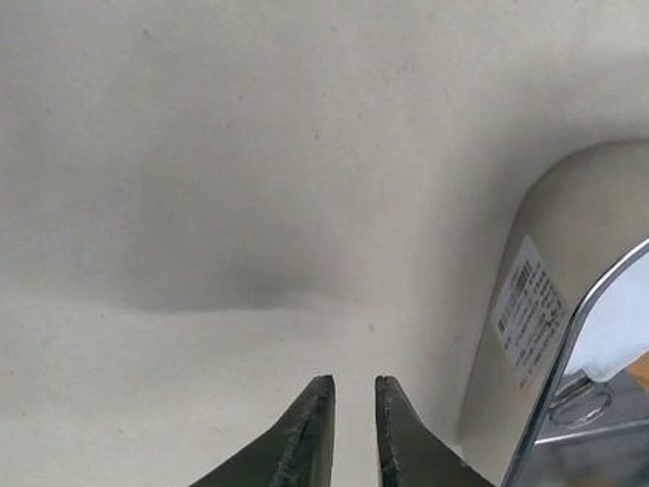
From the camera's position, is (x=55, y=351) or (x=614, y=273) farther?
(x=55, y=351)

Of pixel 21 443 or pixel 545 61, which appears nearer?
pixel 545 61

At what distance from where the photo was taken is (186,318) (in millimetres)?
158

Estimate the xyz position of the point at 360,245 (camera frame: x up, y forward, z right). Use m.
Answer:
(-0.001, 0.154, 0.010)

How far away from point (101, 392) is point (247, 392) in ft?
0.14

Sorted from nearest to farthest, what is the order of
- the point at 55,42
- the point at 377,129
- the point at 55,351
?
the point at 55,42, the point at 377,129, the point at 55,351

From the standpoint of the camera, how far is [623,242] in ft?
0.40

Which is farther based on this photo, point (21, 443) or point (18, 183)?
point (21, 443)

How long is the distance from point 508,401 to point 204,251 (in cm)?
9.4

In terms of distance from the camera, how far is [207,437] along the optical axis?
0.623 feet

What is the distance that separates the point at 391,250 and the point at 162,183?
60 millimetres

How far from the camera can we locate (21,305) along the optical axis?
0.482 ft

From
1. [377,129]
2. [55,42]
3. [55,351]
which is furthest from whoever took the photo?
[55,351]

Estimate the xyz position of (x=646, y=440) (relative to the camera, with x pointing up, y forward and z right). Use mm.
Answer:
(-90, 243, 147)

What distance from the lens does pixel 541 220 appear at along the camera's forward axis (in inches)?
5.68

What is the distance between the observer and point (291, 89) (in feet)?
0.41

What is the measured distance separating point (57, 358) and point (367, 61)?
111mm

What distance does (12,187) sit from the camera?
0.13 metres

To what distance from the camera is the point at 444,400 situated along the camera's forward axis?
20.2cm

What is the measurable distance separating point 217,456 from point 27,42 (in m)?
0.14

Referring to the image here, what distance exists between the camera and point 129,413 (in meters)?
0.18

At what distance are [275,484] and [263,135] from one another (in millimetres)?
78

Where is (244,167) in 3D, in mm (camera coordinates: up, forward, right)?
(17, 135, -18)
